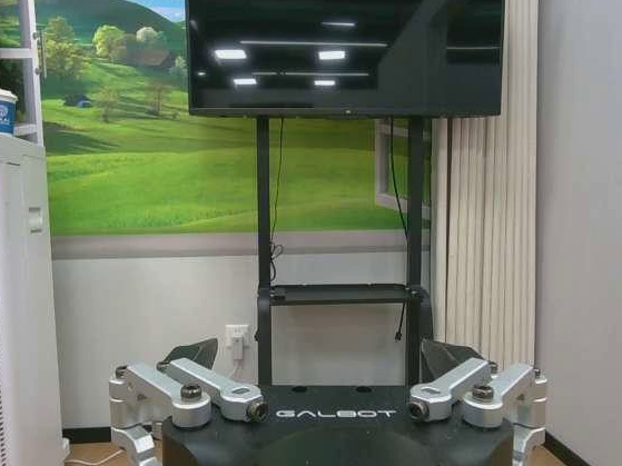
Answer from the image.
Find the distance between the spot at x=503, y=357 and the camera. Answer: 4.9 ft
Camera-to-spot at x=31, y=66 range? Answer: 4.8 ft
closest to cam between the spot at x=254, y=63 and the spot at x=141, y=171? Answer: The spot at x=254, y=63
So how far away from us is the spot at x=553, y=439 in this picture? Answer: 4.9 ft
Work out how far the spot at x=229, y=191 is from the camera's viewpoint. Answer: 5.2 ft
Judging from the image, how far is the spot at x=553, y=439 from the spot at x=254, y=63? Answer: 5.2 ft
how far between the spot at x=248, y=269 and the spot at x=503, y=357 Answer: 3.1 ft
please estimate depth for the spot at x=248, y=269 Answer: 5.3 ft
